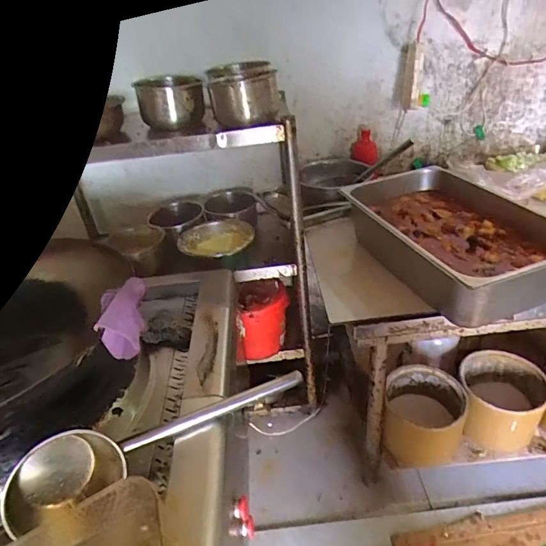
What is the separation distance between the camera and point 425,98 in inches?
51.25

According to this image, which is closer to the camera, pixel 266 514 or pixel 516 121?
pixel 266 514

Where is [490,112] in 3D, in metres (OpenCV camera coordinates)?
(0.718, -0.530, 1.392)

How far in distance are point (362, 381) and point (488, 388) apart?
39.1cm

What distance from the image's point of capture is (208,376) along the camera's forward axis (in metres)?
0.788

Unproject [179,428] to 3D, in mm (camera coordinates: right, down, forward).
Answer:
(-153, 254, 688)

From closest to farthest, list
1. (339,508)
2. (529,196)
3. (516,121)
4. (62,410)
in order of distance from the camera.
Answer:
(62,410) < (529,196) < (339,508) < (516,121)

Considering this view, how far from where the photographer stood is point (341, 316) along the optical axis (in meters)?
0.931

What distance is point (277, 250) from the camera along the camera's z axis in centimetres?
146.0

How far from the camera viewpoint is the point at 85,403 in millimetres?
741

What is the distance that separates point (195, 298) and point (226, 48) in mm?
734

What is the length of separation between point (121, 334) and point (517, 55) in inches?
58.19

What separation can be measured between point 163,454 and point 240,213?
2.718 ft

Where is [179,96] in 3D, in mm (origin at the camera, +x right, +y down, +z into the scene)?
(-233, -438, 1047)

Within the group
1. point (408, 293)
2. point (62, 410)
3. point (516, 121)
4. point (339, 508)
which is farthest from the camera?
point (516, 121)

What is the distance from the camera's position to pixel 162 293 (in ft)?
3.456

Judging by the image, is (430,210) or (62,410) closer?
(62,410)

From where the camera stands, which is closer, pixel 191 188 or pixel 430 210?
pixel 430 210

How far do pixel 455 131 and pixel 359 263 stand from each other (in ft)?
2.268

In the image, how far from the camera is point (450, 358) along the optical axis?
4.478ft

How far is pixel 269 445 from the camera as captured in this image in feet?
4.884

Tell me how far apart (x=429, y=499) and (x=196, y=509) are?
100.9cm

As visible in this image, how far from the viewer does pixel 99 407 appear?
0.756m
